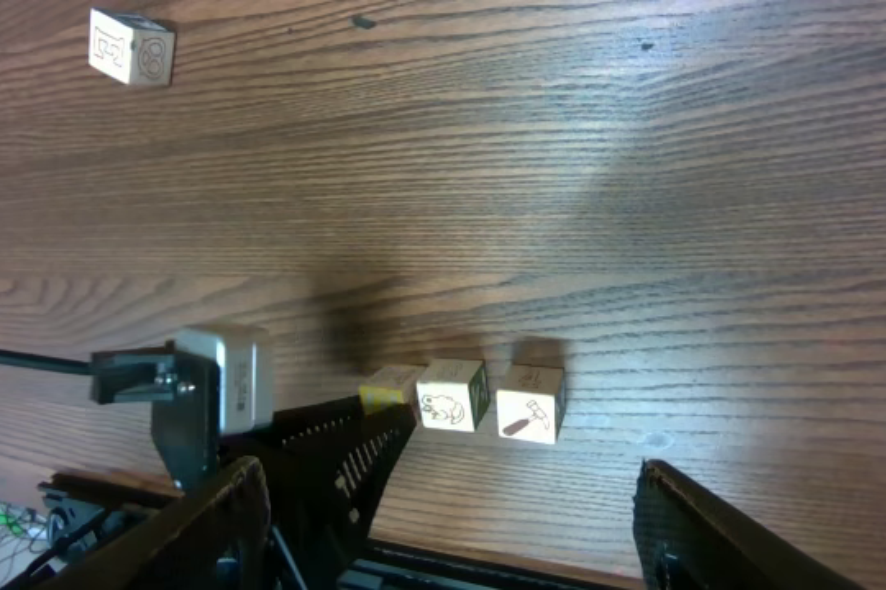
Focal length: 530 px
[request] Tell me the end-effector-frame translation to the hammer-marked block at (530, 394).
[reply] 4.0 cm to the right, then 8.6 cm down, then 15.1 cm forward
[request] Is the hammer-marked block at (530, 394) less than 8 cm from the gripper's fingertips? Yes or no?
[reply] no
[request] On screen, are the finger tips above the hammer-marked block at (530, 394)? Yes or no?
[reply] no
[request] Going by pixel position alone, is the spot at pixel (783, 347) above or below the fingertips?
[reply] above
